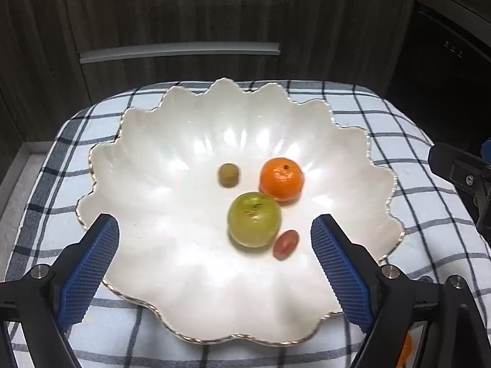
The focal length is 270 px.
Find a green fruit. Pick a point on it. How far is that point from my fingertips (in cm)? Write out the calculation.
Where the fingertips would meet: pixel (214, 214), depth ≈ 13.1 cm
Green fruit: pixel (255, 212), depth ≈ 20.8 cm
Forward = object depth − fingertip depth = 20.8 − 13.1 = 7.7 cm
Right of the fingertips ≈ 3.3 cm
Down from the fingertips ≈ 2.0 cm
Distance = √(forward² + right² + down²) = √(7.7² + 3.3² + 2.0²) = 8.6 cm
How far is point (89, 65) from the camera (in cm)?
70.5
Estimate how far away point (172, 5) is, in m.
0.61
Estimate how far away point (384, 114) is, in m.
0.38
